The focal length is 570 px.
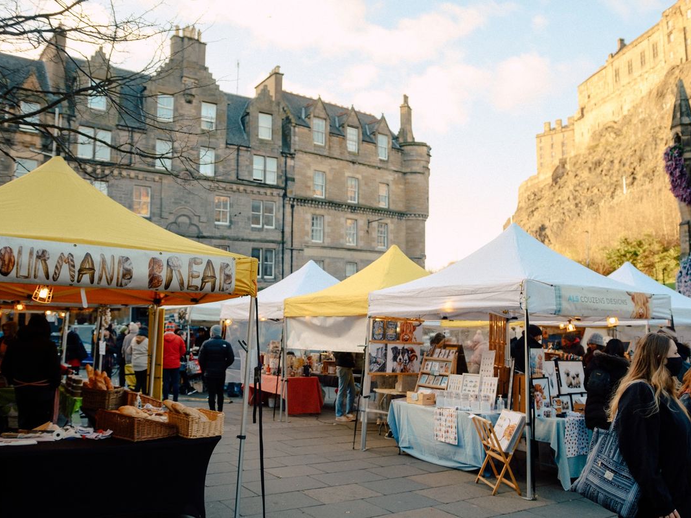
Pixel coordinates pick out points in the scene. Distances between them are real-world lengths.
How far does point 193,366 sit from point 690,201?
877 inches

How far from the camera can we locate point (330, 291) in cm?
1123

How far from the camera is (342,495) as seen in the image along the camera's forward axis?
6575mm

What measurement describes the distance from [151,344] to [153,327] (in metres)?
0.26

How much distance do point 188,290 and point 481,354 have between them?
513cm

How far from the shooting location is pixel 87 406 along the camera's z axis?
660 cm

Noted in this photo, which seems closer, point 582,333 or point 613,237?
point 582,333

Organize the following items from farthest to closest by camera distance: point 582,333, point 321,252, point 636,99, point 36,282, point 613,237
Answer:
point 636,99 → point 613,237 → point 321,252 → point 582,333 → point 36,282

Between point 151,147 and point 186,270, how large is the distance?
28444 mm

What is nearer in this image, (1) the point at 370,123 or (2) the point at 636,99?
(1) the point at 370,123

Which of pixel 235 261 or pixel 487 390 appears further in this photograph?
pixel 487 390

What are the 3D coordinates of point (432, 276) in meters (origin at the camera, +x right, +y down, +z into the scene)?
(1.34, 0.27, 8.67)

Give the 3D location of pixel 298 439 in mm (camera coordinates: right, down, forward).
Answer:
(-820, 3181, 9943)

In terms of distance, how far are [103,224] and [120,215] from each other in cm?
37

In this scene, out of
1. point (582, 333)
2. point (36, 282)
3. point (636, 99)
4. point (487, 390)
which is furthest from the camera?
point (636, 99)

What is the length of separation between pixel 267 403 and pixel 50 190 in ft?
34.5

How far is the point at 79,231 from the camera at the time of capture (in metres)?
4.98

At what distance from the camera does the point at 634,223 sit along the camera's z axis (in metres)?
56.6

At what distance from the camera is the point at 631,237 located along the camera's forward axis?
5402cm

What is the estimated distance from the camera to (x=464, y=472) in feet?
25.5

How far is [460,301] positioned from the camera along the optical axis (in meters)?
7.64

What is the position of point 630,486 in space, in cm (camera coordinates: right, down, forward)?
(173, 138, 343)

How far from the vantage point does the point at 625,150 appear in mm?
73023
